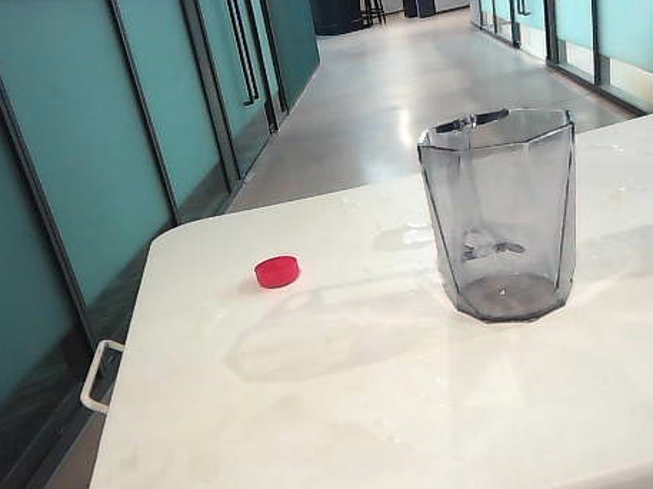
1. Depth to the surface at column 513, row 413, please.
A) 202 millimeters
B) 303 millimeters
B)
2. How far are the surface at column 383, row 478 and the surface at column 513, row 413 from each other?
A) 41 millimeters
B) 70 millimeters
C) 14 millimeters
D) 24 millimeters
B)
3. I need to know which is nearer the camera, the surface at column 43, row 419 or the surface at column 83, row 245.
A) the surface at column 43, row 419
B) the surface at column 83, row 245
A)
